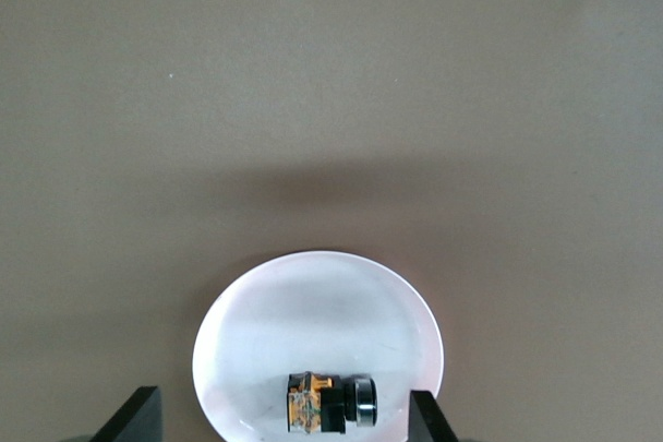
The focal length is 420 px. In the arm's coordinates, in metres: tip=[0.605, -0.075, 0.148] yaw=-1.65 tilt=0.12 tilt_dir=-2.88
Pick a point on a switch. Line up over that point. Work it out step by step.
Switch: at (327, 402)
Going straight down, the gripper lands at: (291, 283)
Offset right in the image ≈ 0.024 m
Offset up in the image ≈ -0.083 m
Image right, in the arm's axes = (cos(yaw), sin(yaw)) = (cos(-1.65), sin(-1.65)) = (-0.079, -0.997)
Image up, in the arm's axes = (-sin(yaw), cos(yaw)) = (0.997, -0.079)
Move = offset right * image right + offset up * image up = 0.024 * (-0.079, -0.997) + (-0.083) * (0.997, -0.079) = (-0.085, -0.017) m
New position = tip + move = (0.605, -0.075) + (-0.085, -0.017) = (0.520, -0.092) m
Length of the move = sqrt((-0.085)^2 + (-0.017)^2) = 0.087 m
Lined up before moving (within 0.02 m)? 0.087 >= 0.02, so no
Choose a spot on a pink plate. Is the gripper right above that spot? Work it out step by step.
Pink plate: at (314, 311)
Going straight down, the gripper lands at: (291, 283)
Offset right in the image ≈ 0.016 m
Offset up in the image ≈ -0.024 m
Image right, in the arm's axes = (cos(yaw), sin(yaw)) = (cos(-1.65), sin(-1.65)) = (-0.079, -0.997)
Image up, in the arm's axes = (-sin(yaw), cos(yaw)) = (0.997, -0.079)
Move = offset right * image right + offset up * image up = 0.016 * (-0.079, -0.997) + (-0.024) * (0.997, -0.079) = (-0.025, -0.014) m
New position = tip + move = (0.605, -0.075) + (-0.025, -0.014) = (0.580, -0.089) m
Length of the move = sqrt((-0.025)^2 + (-0.014)^2) = 0.029 m
Lined up (within 0.02 m)? 0.029 >= 0.02, so no
